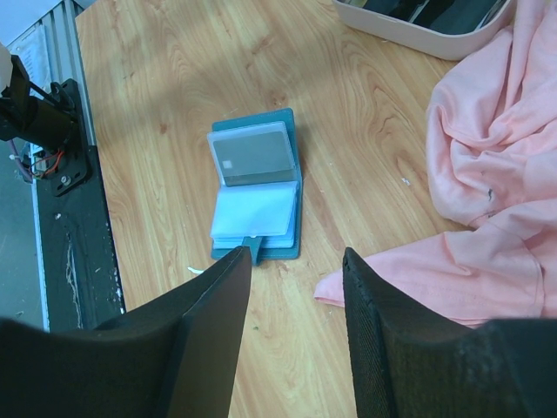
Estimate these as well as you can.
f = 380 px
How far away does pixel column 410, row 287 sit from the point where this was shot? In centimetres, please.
31.0 centimetres
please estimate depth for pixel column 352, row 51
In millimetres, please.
414 millimetres
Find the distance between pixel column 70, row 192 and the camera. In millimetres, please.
559 millimetres
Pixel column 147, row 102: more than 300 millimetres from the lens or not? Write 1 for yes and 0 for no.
1
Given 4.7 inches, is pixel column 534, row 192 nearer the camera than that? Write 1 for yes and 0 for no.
0
